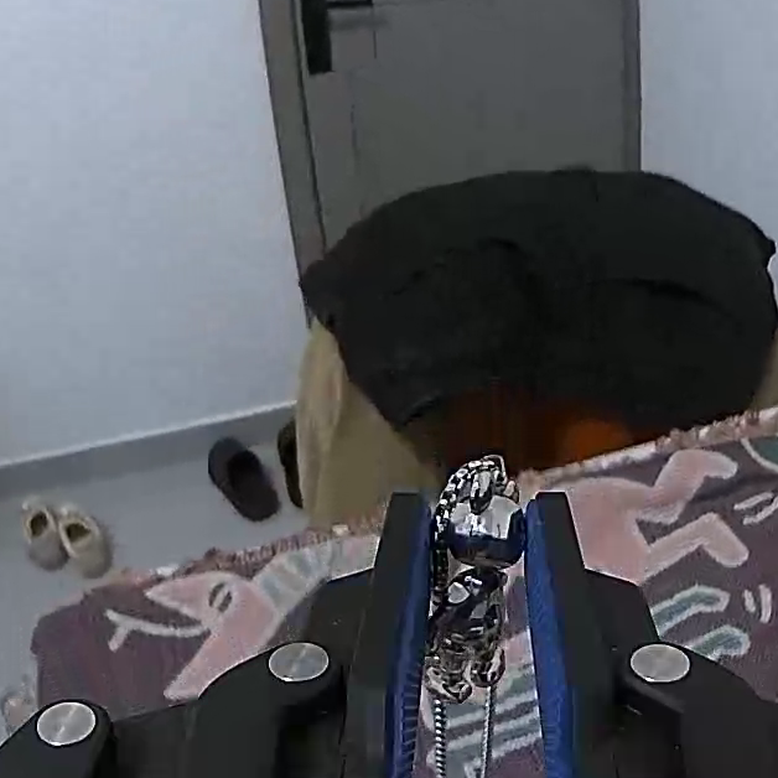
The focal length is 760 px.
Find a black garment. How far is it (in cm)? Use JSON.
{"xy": [621, 297], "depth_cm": 75.6}
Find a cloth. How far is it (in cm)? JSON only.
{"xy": [772, 532], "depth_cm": 54.9}
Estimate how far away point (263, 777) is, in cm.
6.2
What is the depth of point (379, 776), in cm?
6.8
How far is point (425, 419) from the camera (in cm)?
70.8
